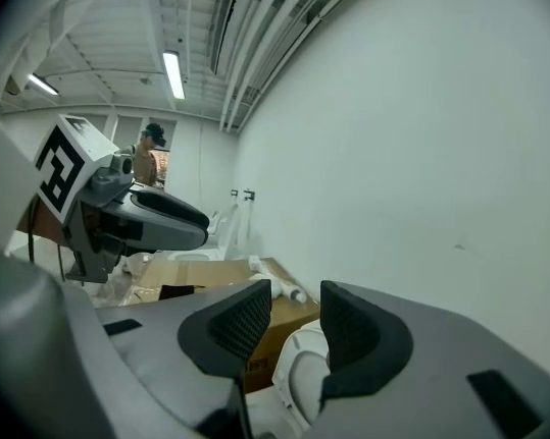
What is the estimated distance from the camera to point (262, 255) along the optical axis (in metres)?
1.321

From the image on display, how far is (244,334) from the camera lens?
80mm

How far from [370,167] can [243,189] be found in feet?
6.363

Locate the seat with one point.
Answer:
[299,378]

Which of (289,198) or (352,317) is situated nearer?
(352,317)

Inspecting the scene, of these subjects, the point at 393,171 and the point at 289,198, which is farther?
the point at 289,198

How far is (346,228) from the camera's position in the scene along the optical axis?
54.8cm

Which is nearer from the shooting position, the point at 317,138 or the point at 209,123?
the point at 317,138

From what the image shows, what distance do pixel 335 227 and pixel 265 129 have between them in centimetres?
147.1

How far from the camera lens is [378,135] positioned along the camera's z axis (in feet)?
1.383

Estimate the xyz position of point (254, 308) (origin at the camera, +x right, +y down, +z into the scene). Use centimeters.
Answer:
(-1.4, 5.6, 9.3)

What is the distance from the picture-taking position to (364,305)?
0.061 metres

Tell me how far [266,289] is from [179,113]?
13.549ft

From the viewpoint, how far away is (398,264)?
35.5cm

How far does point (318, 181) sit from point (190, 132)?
11.458ft

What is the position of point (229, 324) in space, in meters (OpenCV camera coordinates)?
(-0.026, 0.057, 0.075)

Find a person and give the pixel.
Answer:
(152, 154)

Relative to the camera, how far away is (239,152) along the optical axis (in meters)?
2.948

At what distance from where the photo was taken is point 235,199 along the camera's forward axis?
2.714m
